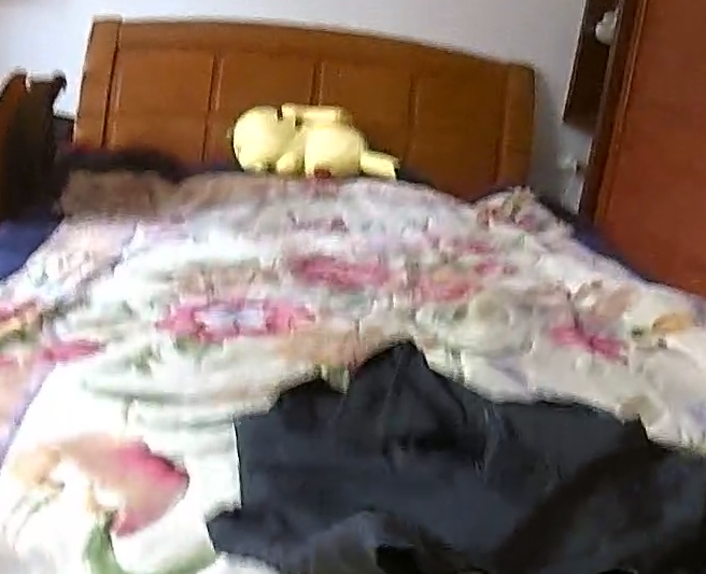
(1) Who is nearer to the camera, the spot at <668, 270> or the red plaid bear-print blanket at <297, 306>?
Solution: This photo doesn't show any red plaid bear-print blanket.
